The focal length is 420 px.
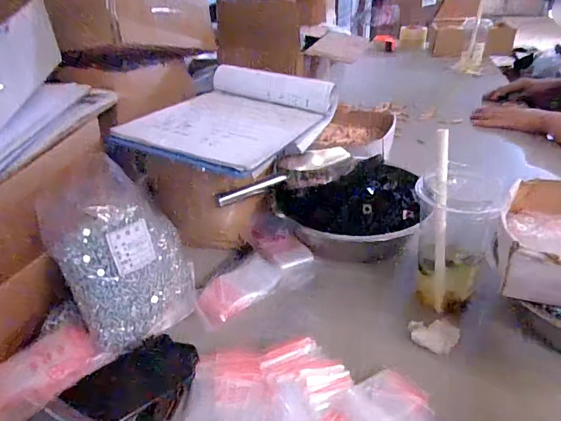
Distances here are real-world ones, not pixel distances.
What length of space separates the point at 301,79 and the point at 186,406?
526mm

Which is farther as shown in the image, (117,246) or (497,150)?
(497,150)

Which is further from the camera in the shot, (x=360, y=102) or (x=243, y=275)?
(x=360, y=102)

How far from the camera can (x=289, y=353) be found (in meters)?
0.46

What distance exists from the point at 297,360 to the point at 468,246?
23.1 cm

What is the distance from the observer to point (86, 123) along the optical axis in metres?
0.52

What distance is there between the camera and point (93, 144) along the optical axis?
514 mm

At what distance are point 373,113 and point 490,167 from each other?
29.8 centimetres

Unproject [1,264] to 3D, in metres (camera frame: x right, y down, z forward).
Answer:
(-0.284, 0.055, 0.428)

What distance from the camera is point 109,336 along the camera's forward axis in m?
0.46

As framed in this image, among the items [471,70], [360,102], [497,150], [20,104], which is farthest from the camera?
[471,70]

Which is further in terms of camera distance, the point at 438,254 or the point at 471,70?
the point at 471,70

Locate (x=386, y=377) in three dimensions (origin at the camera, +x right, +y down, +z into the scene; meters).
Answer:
(0.109, 0.171, 0.431)

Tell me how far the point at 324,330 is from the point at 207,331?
0.14m

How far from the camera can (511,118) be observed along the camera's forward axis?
95.4 cm

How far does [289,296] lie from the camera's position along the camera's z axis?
1.767 ft

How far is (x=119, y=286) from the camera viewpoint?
0.45m

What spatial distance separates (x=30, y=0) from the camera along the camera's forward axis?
0.52m

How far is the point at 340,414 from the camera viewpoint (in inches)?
15.57

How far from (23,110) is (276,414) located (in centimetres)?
43.3

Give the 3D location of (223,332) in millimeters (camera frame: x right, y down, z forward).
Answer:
(-66, 140, 481)

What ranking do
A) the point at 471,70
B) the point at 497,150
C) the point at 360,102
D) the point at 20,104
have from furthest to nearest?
the point at 471,70
the point at 360,102
the point at 497,150
the point at 20,104

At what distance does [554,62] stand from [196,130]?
56.79 inches
